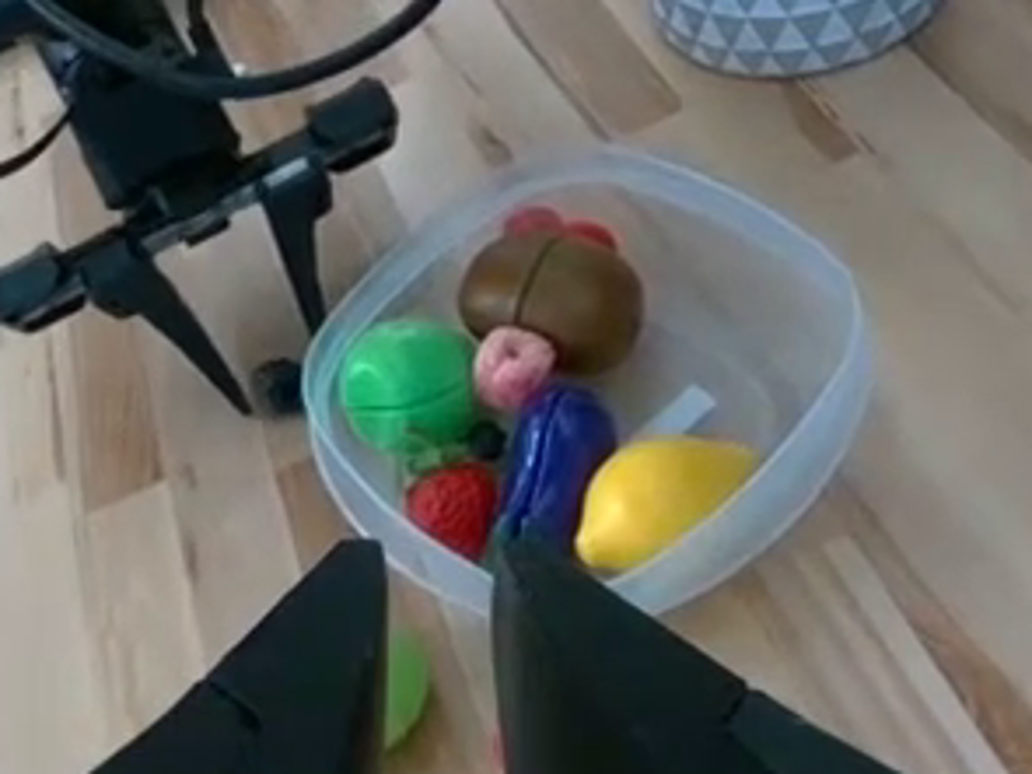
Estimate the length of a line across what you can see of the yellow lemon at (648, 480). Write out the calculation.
Actual size ≈ 3.2 cm
Edges: (623, 447), (687, 530)
Apparent size = √((687 - 623)² + (530 - 447)²) = 105 px
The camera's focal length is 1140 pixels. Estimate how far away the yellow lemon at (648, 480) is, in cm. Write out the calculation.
Depth = focal length · actual size / apparent size = 1140 · 3.2 / 105 = 34.7 cm
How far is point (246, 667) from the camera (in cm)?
7.7
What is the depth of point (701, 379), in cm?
40.9
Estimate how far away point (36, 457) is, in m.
0.496
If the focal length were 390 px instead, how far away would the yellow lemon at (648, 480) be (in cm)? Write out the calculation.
Depth = focal length · actual size / apparent size = 390 · 3.2 / 105 = 11.9 cm
